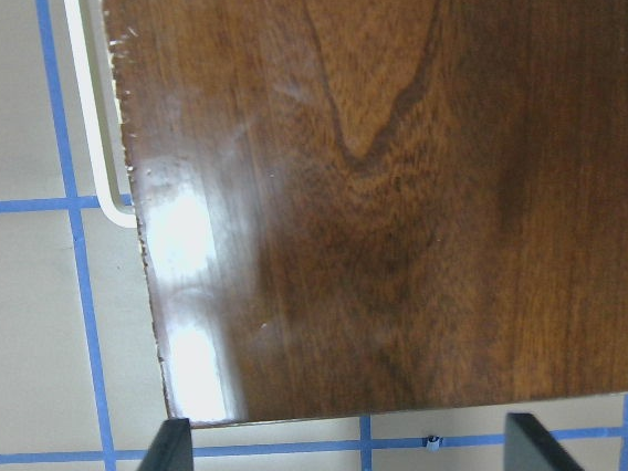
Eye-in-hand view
Question: Give me the range from the camera to the point at (171, 293). Use inches. Answer in JSON.
Answer: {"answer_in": 9.0}

Question: Which one is closer to the lens, the point at (596, 337) or the point at (508, 419), in this image? Answer in JSON.
Answer: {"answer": "point at (508, 419)"}

Question: Please compute the straight-line distance between the point at (508, 419) and the point at (171, 293). Use inches. Answer in JSON.
Answer: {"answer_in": 5.8}

